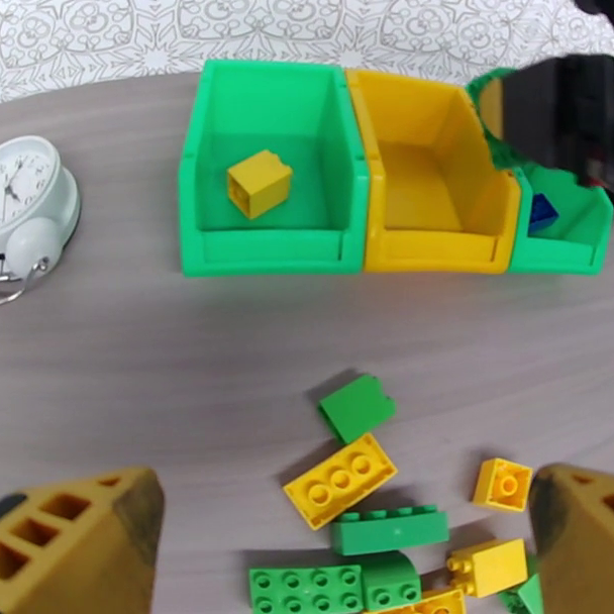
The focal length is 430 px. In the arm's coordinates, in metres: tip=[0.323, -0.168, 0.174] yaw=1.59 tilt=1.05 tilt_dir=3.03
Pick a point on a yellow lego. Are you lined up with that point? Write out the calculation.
Yellow lego: pixel (322, 493)
Where the gripper would land if lowered straight down: (279, 515)
Error right in the picture ≈ 0.025 m
Error up in the picture ≈ 0.015 m
Picture right, in the arm's axes = (cos(yaw), sin(yaw)) = (cos(1.59), sin(1.59)) = (-0.019, 1.000)
Picture up, in the arm's axes = (-sin(yaw), cos(yaw)) = (-1.000, -0.019)
Move = error right × picture right + error up × picture up = 0.025 × (-0.019, 1.000) + 0.015 × (-1.000, -0.019) = (-0.015, 0.025) m
Target = tip + move = (0.323, -0.168) + (-0.015, 0.025) = (0.308, -0.143) m
Distance to move = √((-0.015)² + 0.025²) = 0.029 m
Lined up (within 0.02 m)? 0.029 ≥ 0.02, so no
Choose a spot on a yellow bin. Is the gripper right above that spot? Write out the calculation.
Yellow bin: pixel (442, 209)
Where the gripper would land if lowered straight down: (279, 515)
Error right in the picture ≈ 0.130 m
Error up in the picture ≈ 0.254 m
Picture right, in the arm's axes = (cos(yaw), sin(yaw)) = (cos(1.59), sin(1.59)) = (-0.019, 1.000)
Picture up, in the arm's axes = (-sin(yaw), cos(yaw)) = (-1.000, -0.019)
Move = error right × picture right + error up × picture up = 0.130 × (-0.019, 1.000) + 0.254 × (-1.000, -0.019) = (-0.256, 0.125) m
Target = tip + move = (0.323, -0.168) + (-0.256, 0.125) = (0.067, -0.043) m
Distance to move = √((-0.256)² + 0.125²) = 0.285 m
Lined up (within 0.02 m)? 0.285 ≥ 0.02, so no
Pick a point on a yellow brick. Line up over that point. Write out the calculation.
Yellow brick: pixel (490, 568)
Where the gripper would land if lowered straight down: (279, 515)
Error right in the picture ≈ 0.124 m
Error up in the picture ≈ -0.042 m
Picture right, in the arm's axes = (cos(yaw), sin(yaw)) = (cos(1.59), sin(1.59)) = (-0.019, 1.000)
Picture up, in the arm's axes = (-sin(yaw), cos(yaw)) = (-1.000, -0.019)
Move = error right × picture right + error up × picture up = 0.124 × (-0.019, 1.000) + (-0.042) × (-1.000, -0.019) = (0.040, 0.125) m
Target = tip + move = (0.323, -0.168) + (0.040, 0.125) = (0.363, -0.043) m
Distance to move = √(0.040² + 0.125²) = 0.131 m
Already lined up (within 0.02 m)? 0.131 ≥ 0.02, so no
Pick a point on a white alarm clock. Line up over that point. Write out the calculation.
White alarm clock: pixel (19, 197)
Where the gripper would land if lowered straight down: (279, 515)
Error right in the picture ≈ -0.222 m
Error up in the picture ≈ 0.181 m
Picture right, in the arm's axes = (cos(yaw), sin(yaw)) = (cos(1.59), sin(1.59)) = (-0.019, 1.000)
Picture up, in the arm's axes = (-sin(yaw), cos(yaw)) = (-1.000, -0.019)
Move = error right × picture right + error up × picture up = -0.222 × (-0.019, 1.000) + 0.181 × (-1.000, -0.019) = (-0.177, -0.225) m
Target = tip + move = (0.323, -0.168) + (-0.177, -0.225) = (0.146, -0.393) m
Distance to move = √((-0.177)² + (-0.225)²) = 0.286 m
Already lined up (within 0.02 m)? 0.286 ≥ 0.02, so no
